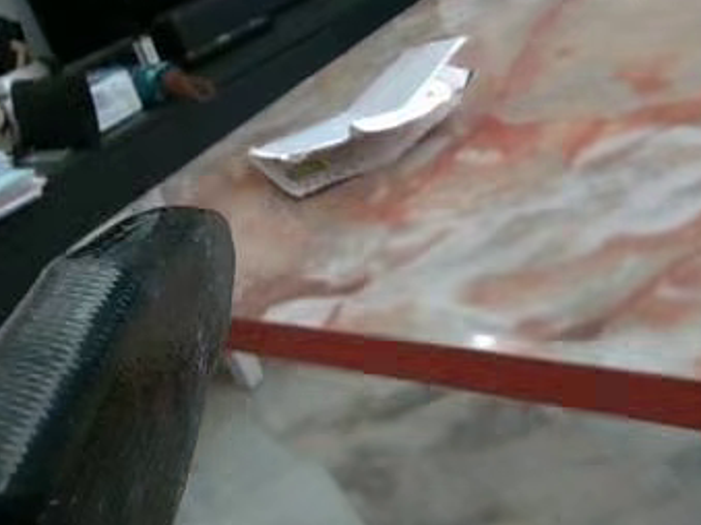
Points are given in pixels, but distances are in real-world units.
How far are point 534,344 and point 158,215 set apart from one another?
175mm

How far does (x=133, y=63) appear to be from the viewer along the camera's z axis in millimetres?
1433

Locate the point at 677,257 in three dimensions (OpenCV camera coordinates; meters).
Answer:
(0.104, -0.002, 0.261)

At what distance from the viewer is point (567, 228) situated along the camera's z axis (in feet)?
0.976

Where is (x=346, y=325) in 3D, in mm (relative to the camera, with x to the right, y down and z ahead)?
(-1, 21, 293)

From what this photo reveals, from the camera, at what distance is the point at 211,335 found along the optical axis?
0.101 meters

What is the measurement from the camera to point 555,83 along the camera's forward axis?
0.418 meters

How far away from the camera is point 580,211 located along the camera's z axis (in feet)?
0.998

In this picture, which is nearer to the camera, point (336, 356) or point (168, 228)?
point (168, 228)

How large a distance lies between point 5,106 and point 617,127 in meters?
1.201

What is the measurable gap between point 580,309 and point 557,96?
179 millimetres

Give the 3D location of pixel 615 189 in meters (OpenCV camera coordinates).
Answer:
(0.099, -0.028, 0.308)

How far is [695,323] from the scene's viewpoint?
9.14 inches

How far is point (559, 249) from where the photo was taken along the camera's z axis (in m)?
0.287

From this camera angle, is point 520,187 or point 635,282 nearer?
point 635,282

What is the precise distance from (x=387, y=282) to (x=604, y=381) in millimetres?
97

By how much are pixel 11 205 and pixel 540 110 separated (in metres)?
0.800

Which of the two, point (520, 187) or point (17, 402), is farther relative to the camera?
point (520, 187)

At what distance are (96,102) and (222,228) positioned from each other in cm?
114.3

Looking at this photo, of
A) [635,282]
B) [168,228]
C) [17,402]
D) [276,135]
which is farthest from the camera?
[276,135]

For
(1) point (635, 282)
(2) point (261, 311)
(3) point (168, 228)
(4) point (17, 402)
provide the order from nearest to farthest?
(4) point (17, 402) < (3) point (168, 228) < (1) point (635, 282) < (2) point (261, 311)

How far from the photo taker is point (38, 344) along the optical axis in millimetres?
69

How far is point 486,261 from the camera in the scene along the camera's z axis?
0.974 ft
